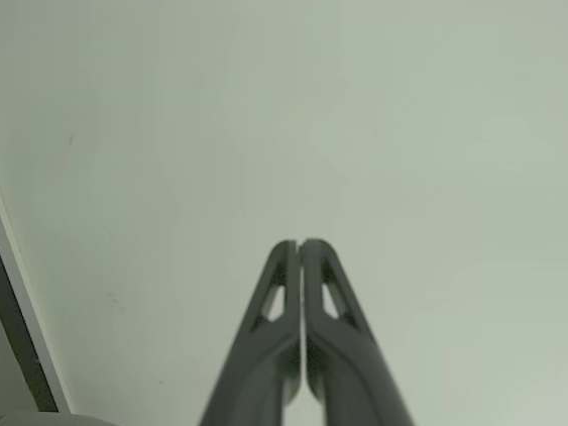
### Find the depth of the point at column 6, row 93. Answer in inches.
Close to 25.1 in.

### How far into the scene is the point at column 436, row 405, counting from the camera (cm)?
The camera is 89.3 cm from the point at column 436, row 405.

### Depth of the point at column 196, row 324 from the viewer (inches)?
Depth: 32.4 in.

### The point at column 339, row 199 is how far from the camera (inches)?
I'd estimate 27.4 in.

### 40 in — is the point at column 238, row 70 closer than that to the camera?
Yes

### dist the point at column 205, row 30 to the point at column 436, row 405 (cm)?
approx 74.9 cm

